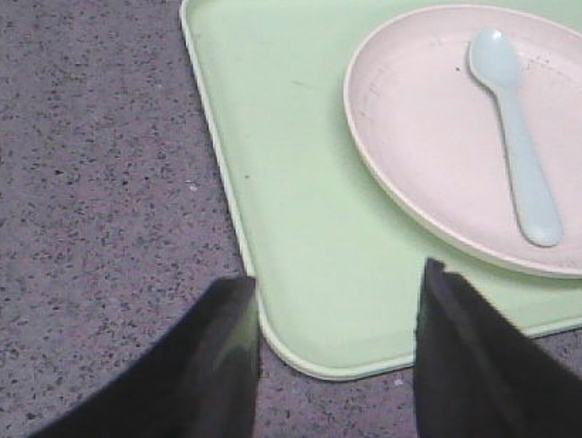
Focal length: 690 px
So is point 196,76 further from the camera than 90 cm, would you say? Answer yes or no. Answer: no
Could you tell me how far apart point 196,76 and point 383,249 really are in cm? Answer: 13.9 cm
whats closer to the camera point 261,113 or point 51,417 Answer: point 51,417
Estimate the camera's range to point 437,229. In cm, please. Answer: 32.3 cm
